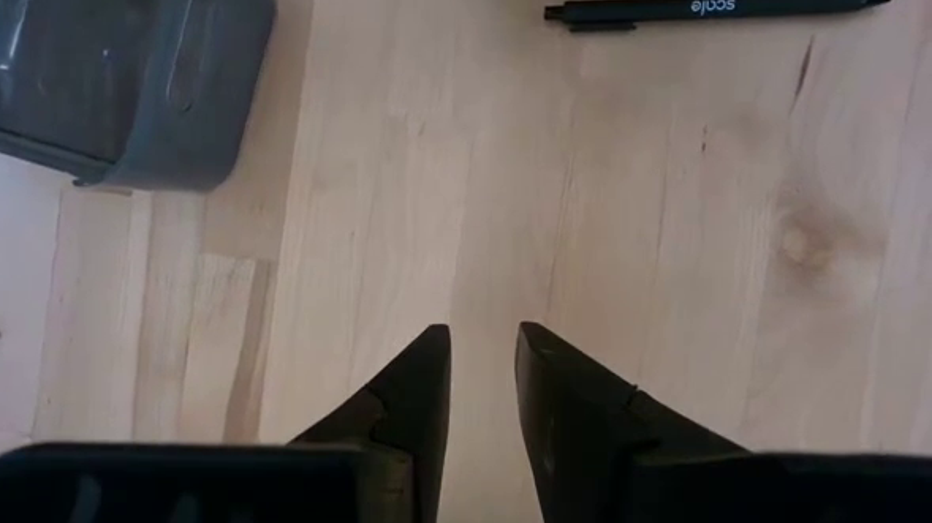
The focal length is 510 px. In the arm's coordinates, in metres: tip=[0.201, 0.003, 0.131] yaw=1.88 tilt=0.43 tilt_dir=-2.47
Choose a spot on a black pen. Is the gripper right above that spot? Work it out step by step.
Black pen: pixel (586, 16)
Spot straight below the gripper: (504, 315)
Error right in the image ≈ 0.040 m
Error up in the image ≈ 0.138 m
Image right, in the arm's axes = (cos(yaw), sin(yaw)) = (cos(1.88), sin(1.88)) = (-0.304, 0.953)
Image up, in the arm's axes = (-sin(yaw), cos(yaw)) = (-0.953, -0.304)
Move = error right × image right + error up × image up = 0.040 × (-0.304, 0.953) + 0.138 × (-0.953, -0.304) = (-0.144, -0.004) m
New position = tip + move = (0.201, 0.003) + (-0.144, -0.004) = (0.057, -0.001) m
Length of the move = √((-0.144)² + (-0.004)²) = 0.144 m
Lined up (within 0.02 m)? 0.144 ≥ 0.02, so no
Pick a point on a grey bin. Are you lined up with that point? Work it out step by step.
Grey bin: pixel (94, 65)
Spot straight below the gripper: (504, 315)
Error right in the image ≈ -0.228 m
Error up in the image ≈ 0.140 m
Image right, in the arm's axes = (cos(yaw), sin(yaw)) = (cos(1.88), sin(1.88)) = (-0.304, 0.953)
Image up, in the arm's axes = (-sin(yaw), cos(yaw)) = (-0.953, -0.304)
Move = error right × image right + error up × image up = -0.228 × (-0.304, 0.953) + 0.140 × (-0.953, -0.304) = (-0.064, -0.260) m
New position = tip + move = (0.201, 0.003) + (-0.064, -0.260) = (0.137, -0.257) m
Length of the move = √((-0.064)² + (-0.260)²) = 0.268 m
Lined up (within 0.02 m)? 0.268 ≥ 0.02, so no
